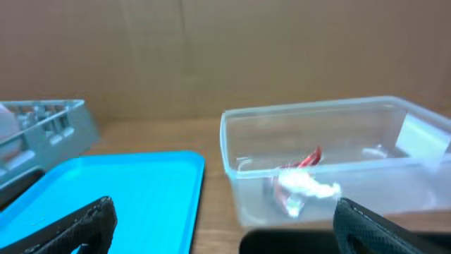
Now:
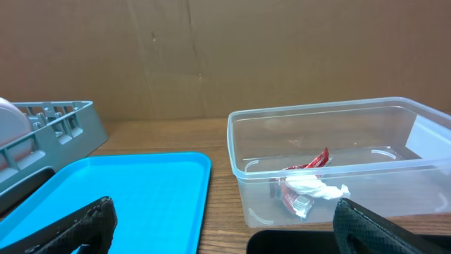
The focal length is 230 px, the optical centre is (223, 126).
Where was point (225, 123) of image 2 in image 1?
[218, 123]
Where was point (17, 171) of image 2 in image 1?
[6, 171]
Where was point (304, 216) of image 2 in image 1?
[296, 215]
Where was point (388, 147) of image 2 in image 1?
[379, 145]
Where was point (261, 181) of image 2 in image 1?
[254, 180]
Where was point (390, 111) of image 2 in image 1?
[380, 110]
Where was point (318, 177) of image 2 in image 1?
[310, 176]
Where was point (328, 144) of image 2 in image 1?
[319, 143]
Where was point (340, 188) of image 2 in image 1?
[331, 187]
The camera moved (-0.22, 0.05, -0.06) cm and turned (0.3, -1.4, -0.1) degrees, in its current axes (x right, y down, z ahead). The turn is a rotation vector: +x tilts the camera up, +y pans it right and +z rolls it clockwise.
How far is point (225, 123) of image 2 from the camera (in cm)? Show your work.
Same point in image 1: (218, 123)
Lens distortion: small
Without the rotation = (218, 123) rotated by (-0.3, 1.4, 0.1) degrees = (224, 124)
Shift in x = 224 − 225 = -1 px, too small to triangulate
Depth by eye ≈ 61.5 cm
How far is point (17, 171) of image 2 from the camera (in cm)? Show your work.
Same point in image 1: (6, 171)
Lens distortion: small
Without the rotation = (6, 171) rotated by (-0.3, 1.4, 0.1) degrees = (16, 171)
Shift in x = 16 − 17 = -1 px, too small to triangulate
Depth by eye ≈ 39.5 cm
